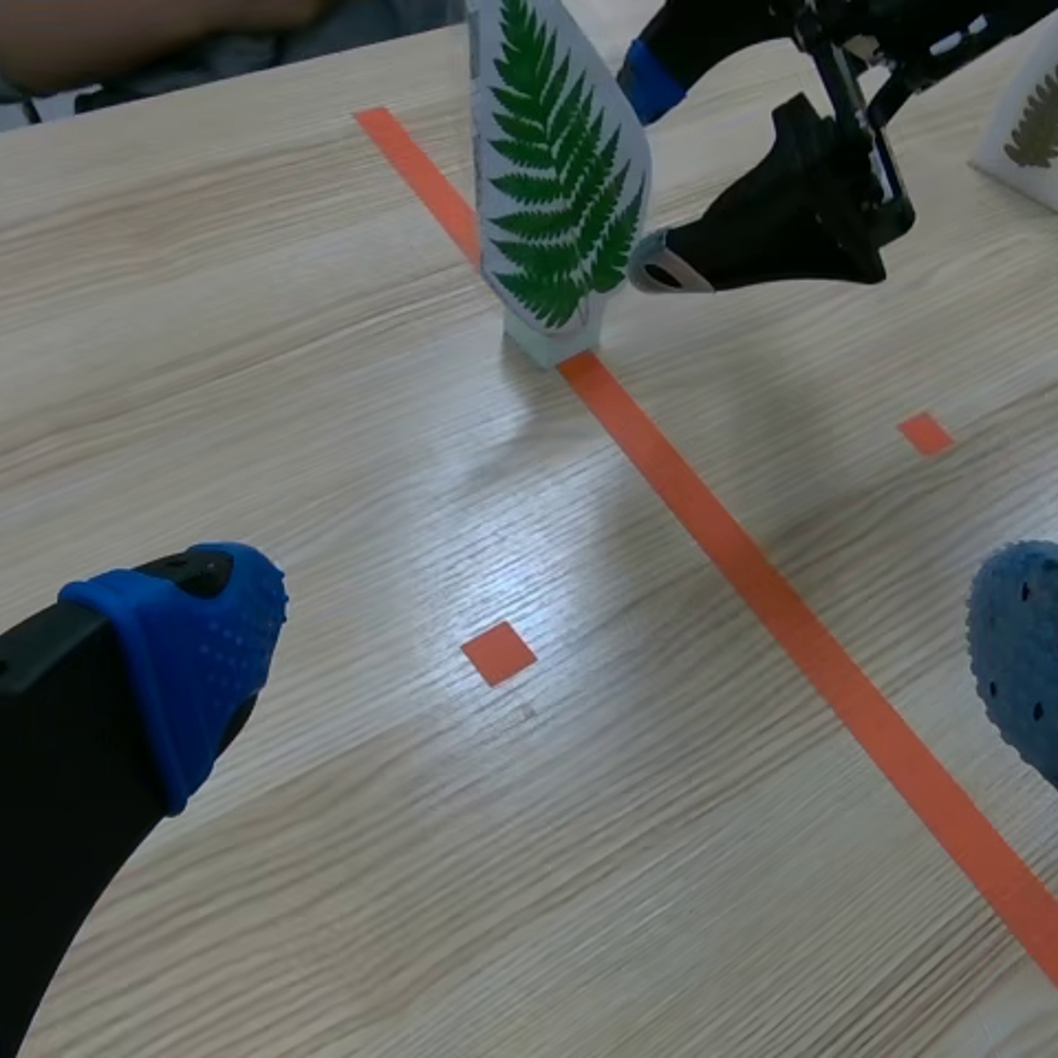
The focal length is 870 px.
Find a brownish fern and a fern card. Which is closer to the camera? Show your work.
Brownish fern: pixel (1056, 100), depth ≈ 41.3 cm
Fern card: pixel (556, 166), depth ≈ 28.2 cm
Depths: 28.2 < 41.3
Closer to the camera: fern card
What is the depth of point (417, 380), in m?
0.36
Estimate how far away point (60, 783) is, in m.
0.08
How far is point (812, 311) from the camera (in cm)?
39.3
